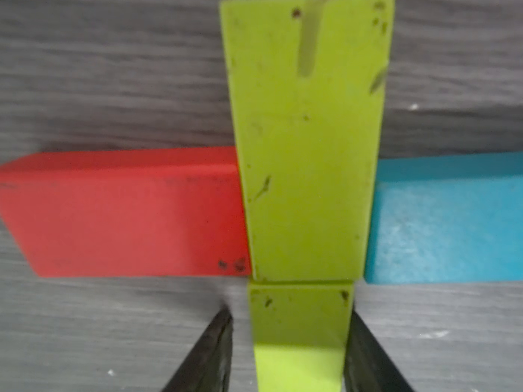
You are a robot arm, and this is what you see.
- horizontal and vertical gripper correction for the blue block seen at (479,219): right: 4.6 centimeters, up: 5.5 centimeters
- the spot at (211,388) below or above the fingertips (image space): below
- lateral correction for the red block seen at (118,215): left: 4.0 centimeters
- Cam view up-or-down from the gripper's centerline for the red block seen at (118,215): up
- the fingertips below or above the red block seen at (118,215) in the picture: below
